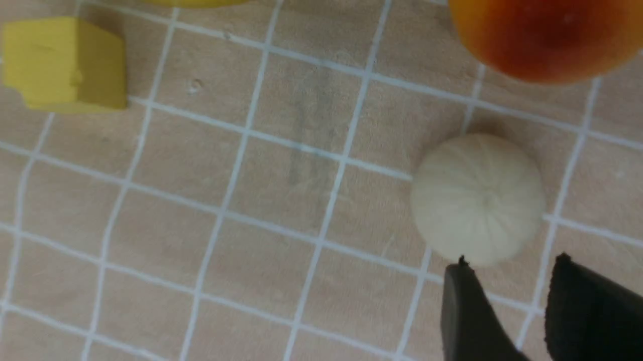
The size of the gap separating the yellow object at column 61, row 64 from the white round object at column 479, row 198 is 0.15 m.
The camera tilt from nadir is 9 deg.
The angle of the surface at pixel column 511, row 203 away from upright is 59 deg.
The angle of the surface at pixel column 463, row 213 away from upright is 54 deg.
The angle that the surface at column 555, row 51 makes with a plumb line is 32 deg.
